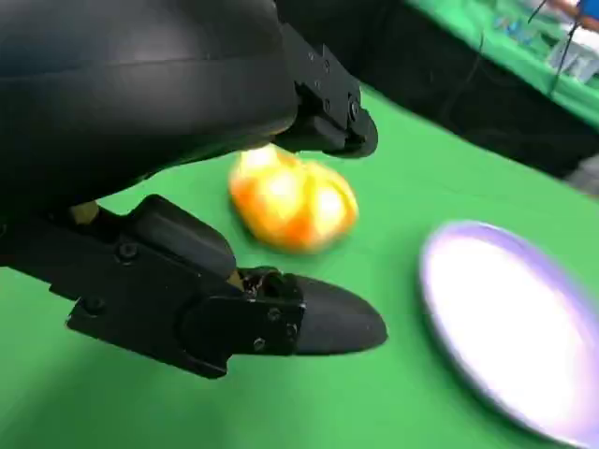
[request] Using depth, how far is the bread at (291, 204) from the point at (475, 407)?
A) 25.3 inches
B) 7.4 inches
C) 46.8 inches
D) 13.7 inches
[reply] B) 7.4 inches
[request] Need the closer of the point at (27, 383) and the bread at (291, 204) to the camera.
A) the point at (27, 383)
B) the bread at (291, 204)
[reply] A) the point at (27, 383)
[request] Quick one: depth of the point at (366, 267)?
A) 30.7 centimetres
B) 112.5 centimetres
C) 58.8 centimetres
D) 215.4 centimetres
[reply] A) 30.7 centimetres
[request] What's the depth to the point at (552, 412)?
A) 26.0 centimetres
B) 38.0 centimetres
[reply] A) 26.0 centimetres
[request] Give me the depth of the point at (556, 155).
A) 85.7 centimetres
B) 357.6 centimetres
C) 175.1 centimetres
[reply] A) 85.7 centimetres
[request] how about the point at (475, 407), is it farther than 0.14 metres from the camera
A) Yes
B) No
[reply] A) Yes
